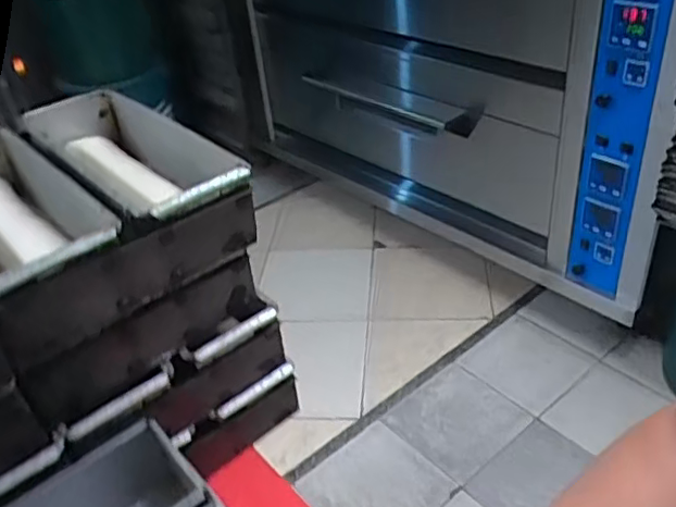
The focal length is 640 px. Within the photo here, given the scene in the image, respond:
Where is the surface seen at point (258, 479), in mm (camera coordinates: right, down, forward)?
(-99, 280, 790)

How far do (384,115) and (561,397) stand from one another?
42.69 inches

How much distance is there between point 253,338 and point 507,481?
106.6 centimetres

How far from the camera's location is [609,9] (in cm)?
139.4

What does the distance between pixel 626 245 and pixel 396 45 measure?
106.1cm

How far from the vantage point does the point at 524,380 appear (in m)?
1.870

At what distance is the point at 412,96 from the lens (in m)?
2.167

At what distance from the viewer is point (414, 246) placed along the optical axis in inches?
96.03

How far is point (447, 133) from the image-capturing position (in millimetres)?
2047

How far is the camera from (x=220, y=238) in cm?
68.7

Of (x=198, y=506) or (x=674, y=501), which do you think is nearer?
(x=674, y=501)

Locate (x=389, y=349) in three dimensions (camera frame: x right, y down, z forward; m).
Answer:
(0.166, 0.309, 2.047)

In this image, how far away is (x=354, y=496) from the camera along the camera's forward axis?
1.559 meters

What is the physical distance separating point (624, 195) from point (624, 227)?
10.0cm

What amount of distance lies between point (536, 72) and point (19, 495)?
155.5cm

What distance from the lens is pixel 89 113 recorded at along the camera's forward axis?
3.004ft

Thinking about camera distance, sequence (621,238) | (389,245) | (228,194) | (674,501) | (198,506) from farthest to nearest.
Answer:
(389,245), (621,238), (228,194), (198,506), (674,501)

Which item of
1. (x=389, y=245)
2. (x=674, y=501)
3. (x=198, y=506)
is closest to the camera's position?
(x=674, y=501)

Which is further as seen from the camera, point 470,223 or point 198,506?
point 470,223

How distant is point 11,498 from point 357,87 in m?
2.158

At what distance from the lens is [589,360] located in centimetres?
190.0

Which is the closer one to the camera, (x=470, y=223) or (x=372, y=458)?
(x=372, y=458)

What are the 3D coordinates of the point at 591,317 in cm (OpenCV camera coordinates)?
(79.4, 19.9, 199.1)
